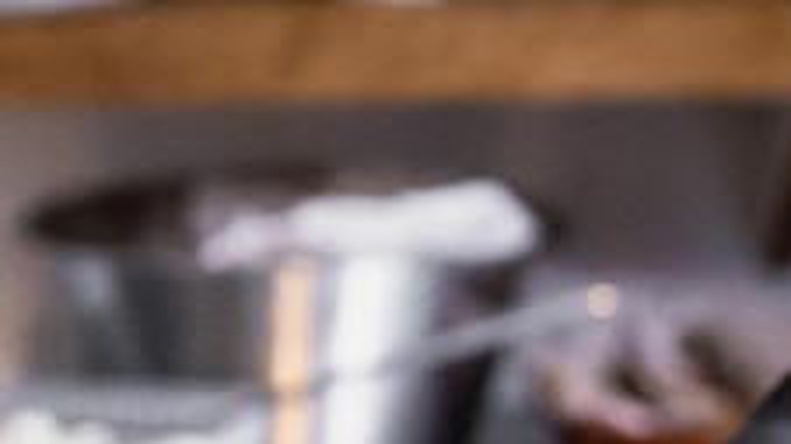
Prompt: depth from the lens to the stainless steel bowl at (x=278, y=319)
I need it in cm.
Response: 240.3

